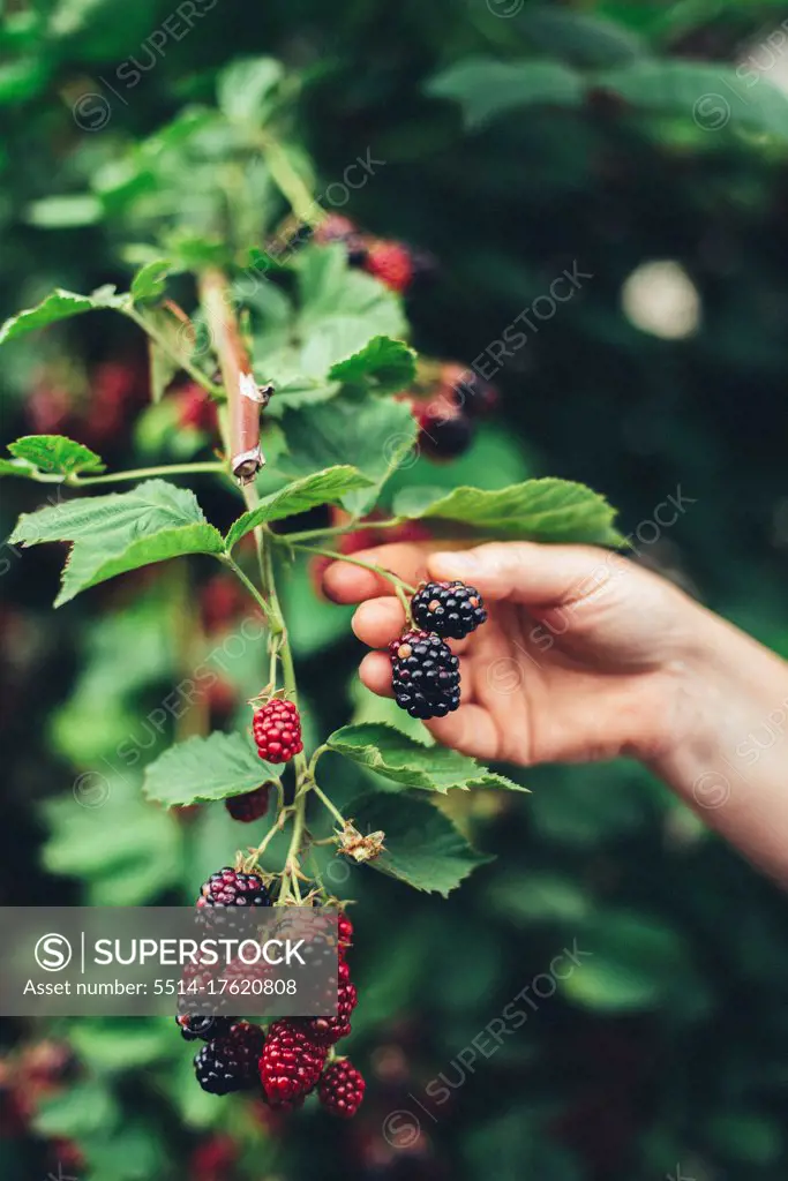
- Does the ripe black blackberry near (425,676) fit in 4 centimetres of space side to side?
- Yes.
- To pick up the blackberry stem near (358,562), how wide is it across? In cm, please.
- 0.2 centimetres.
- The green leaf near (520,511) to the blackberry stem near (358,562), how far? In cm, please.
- 6.9 centimetres.
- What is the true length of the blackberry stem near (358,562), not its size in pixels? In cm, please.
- 4.6 centimetres.
